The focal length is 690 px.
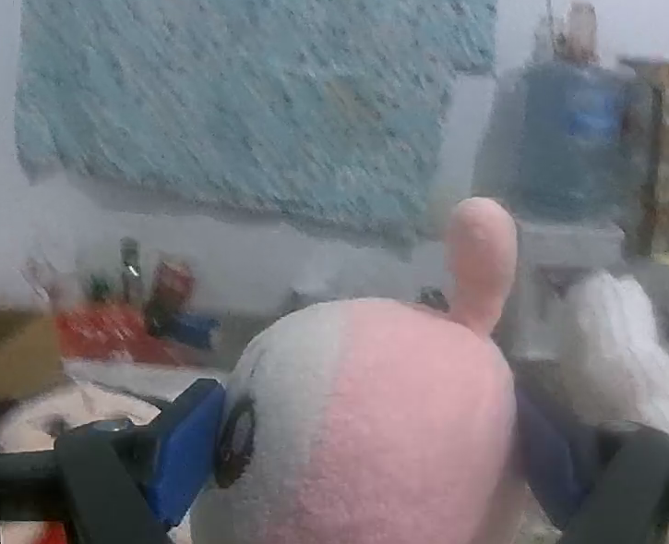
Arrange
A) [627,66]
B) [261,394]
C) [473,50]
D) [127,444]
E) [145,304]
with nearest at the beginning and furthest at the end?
1. [127,444]
2. [261,394]
3. [627,66]
4. [473,50]
5. [145,304]

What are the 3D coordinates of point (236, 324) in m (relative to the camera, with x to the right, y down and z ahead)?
(-0.283, 0.152, 1.976)

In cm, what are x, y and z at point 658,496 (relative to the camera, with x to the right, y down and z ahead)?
(3.9, 2.8, 7.4)

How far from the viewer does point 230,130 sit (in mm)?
1897

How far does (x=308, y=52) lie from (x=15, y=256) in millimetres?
1047

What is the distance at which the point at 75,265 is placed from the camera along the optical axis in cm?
186.9

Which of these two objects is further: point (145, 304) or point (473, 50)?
point (145, 304)

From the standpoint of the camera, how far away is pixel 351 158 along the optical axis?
1.889m

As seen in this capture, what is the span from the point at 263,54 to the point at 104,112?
1.637ft

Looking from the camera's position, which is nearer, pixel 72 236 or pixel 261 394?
pixel 261 394

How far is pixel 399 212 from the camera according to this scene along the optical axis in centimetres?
190.6

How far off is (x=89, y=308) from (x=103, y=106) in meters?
0.598

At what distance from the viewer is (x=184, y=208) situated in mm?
1987

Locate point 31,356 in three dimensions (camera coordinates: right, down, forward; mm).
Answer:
(-268, 77, 565)

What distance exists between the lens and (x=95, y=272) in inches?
75.53

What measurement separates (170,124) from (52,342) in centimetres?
139.8

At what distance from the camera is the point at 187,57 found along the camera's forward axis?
6.062 ft

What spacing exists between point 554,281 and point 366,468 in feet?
5.457

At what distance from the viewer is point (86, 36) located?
1840 millimetres

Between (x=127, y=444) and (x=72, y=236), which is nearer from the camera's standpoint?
(x=127, y=444)

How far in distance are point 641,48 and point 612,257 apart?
1.895 feet

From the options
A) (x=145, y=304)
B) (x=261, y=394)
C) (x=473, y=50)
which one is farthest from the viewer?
(x=145, y=304)

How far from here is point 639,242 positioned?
168.6 centimetres
